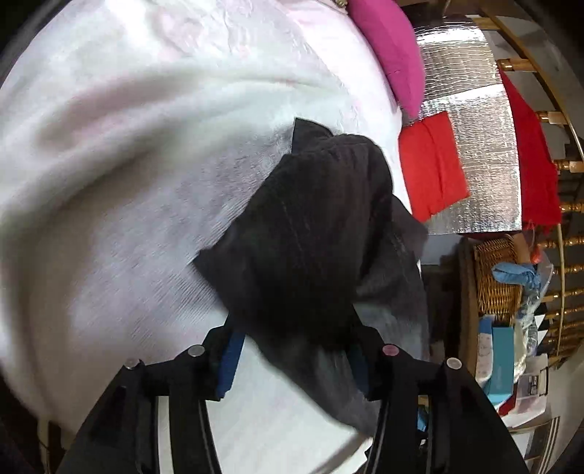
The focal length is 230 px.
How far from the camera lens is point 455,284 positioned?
1.044 meters

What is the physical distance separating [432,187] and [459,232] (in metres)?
0.376

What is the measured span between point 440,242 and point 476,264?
334 millimetres

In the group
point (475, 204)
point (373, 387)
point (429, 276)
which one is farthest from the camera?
point (429, 276)

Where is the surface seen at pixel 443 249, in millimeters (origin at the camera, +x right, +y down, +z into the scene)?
(885, 0, 1072)

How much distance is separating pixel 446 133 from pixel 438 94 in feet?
0.570

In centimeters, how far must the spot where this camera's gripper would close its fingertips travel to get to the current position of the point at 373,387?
7.3

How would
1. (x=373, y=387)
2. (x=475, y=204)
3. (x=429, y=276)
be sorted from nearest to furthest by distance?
(x=373, y=387), (x=475, y=204), (x=429, y=276)

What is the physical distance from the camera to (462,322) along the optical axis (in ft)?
2.229

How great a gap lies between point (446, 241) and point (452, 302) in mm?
349

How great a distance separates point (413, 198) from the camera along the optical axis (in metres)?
0.763

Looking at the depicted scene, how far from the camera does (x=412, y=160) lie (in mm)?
699

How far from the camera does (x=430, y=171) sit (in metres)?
0.726

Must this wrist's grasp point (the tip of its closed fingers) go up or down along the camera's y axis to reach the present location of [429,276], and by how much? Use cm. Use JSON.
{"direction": "down", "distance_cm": 13.5}

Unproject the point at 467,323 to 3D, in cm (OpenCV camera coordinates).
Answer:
(71.0, 29.6, 65.1)

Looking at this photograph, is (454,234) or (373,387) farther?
(454,234)

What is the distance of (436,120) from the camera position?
66.2 cm

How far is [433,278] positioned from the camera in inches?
46.12

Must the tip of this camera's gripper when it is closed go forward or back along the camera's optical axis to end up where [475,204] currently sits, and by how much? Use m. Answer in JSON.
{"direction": "forward", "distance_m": 0.656}

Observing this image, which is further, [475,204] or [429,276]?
[429,276]

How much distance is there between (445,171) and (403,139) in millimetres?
248

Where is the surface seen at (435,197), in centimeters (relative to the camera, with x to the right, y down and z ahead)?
(61.2, -21.9, 77.7)

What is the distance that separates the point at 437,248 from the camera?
43.01 inches

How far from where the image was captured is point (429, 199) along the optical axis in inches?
30.68

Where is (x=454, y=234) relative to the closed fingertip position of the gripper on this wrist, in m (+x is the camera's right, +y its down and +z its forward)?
(0.884, -0.117, 0.835)

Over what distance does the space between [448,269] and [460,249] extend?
0.759 ft
